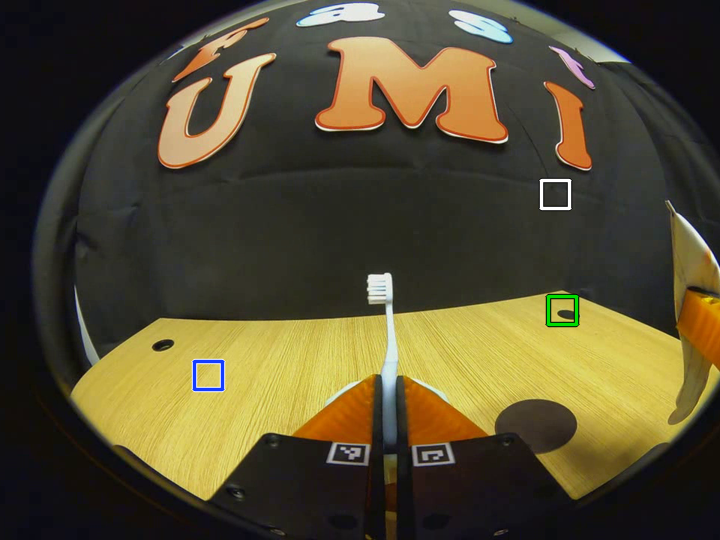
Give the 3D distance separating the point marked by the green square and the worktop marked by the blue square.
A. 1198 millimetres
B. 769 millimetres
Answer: B.
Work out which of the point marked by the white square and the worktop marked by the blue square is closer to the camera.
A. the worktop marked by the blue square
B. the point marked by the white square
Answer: A.
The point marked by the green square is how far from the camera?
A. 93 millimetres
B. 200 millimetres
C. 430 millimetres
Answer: C.
